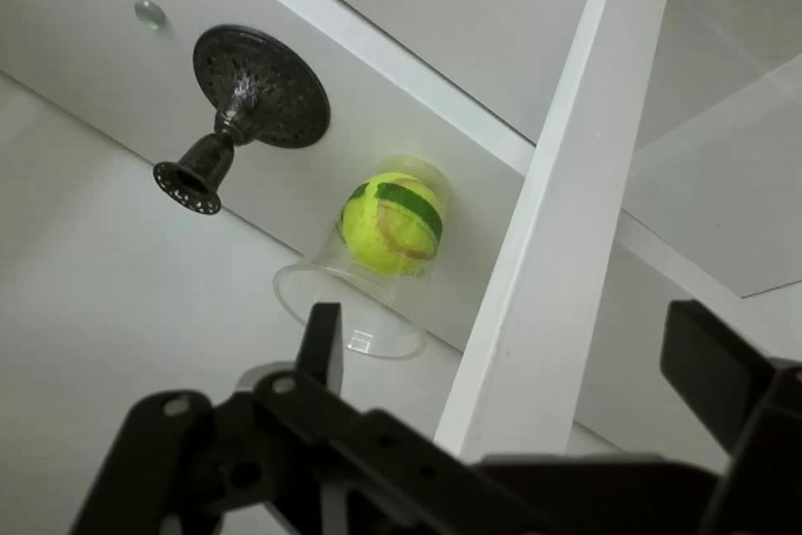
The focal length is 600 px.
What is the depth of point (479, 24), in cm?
60.5
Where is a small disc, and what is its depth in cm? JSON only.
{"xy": [149, 14], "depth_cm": 35.4}
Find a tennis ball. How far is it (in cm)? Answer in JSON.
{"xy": [392, 223], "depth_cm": 34.3}
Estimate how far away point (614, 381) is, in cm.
50.4
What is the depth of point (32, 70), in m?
0.453
